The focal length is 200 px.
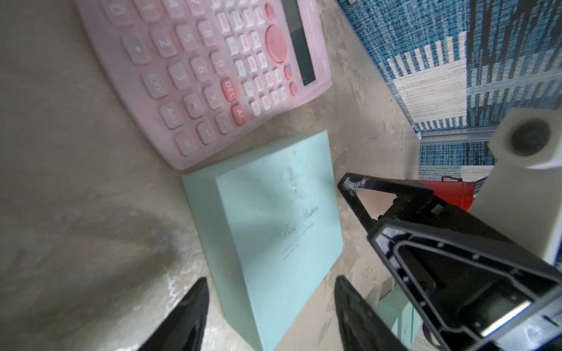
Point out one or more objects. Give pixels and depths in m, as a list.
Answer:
- box [275,214]: 0.100 m

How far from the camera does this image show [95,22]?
0.212 feet

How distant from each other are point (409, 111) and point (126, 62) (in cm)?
61.5

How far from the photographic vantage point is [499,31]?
0.977 ft

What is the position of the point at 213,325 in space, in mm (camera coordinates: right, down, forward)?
(-39, 81, 116)

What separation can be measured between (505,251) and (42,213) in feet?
0.651

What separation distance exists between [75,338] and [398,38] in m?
0.445

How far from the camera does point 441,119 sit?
1.843 feet

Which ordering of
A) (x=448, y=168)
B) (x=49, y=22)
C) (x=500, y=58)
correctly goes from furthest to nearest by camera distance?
(x=448, y=168) > (x=500, y=58) > (x=49, y=22)

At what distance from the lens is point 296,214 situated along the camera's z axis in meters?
0.112

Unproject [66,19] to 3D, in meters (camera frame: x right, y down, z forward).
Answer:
(-0.075, -0.051, 0.066)

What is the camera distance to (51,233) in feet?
0.216

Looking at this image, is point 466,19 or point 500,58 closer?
point 466,19

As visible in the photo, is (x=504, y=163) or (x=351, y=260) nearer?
(x=504, y=163)

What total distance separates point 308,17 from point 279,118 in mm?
71

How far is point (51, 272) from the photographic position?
66 millimetres

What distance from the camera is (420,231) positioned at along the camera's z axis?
0.109m

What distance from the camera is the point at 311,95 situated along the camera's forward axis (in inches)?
6.04
